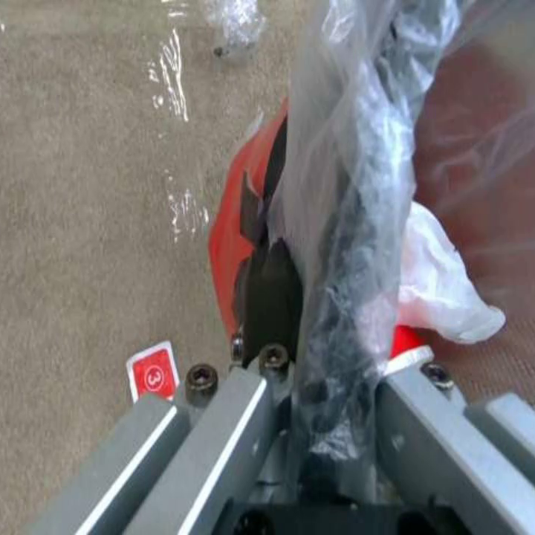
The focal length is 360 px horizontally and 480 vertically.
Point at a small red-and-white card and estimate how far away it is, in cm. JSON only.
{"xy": [152, 372], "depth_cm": 39.6}
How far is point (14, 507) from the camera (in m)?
0.346
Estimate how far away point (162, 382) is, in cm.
39.7
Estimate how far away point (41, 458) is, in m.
0.358
